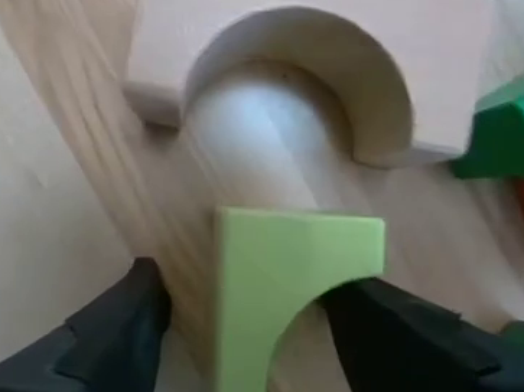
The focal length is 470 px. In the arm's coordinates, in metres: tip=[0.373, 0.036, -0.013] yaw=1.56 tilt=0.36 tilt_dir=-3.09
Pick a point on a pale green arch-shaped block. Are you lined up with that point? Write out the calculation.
Pale green arch-shaped block: at (292, 252)
Where the gripper would land: (251, 283)
Offset right in the picture ≈ 0.005 m
Offset up in the picture ≈ 0.011 m
Picture right, in the arm's axes = (cos(yaw), sin(yaw)) = (cos(1.56), sin(1.56)) = (0.011, 1.000)
Picture up, in the arm's axes = (-sin(yaw), cos(yaw)) = (-1.000, 0.011)
Move = offset right · picture right + offset up · picture up = 0.005 · (0.011, 1.000) + 0.011 · (-1.000, 0.011) = (-0.011, 0.005) m
New position = tip + move = (0.373, 0.036) + (-0.011, 0.005) = (0.362, 0.041) m
Distance to move = √((-0.011)² + 0.005²) = 0.012 m
Lined up (within 0.02 m)? 0.012 < 0.02, so yes
